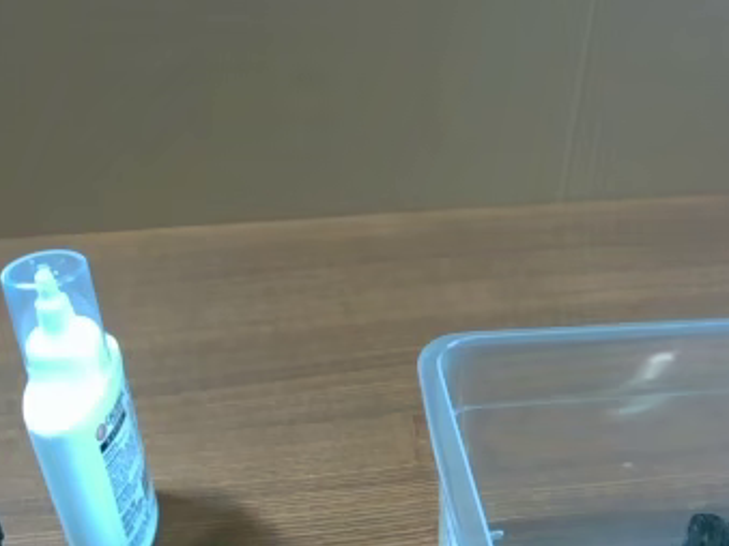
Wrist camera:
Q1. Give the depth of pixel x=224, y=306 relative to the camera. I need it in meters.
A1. 0.491 m.

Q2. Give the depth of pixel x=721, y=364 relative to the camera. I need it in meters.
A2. 0.280 m.

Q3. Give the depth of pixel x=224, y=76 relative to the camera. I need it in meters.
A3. 0.554 m.

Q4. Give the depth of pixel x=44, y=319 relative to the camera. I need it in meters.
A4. 0.240 m.

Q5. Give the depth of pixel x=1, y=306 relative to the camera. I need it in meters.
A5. 0.496 m.

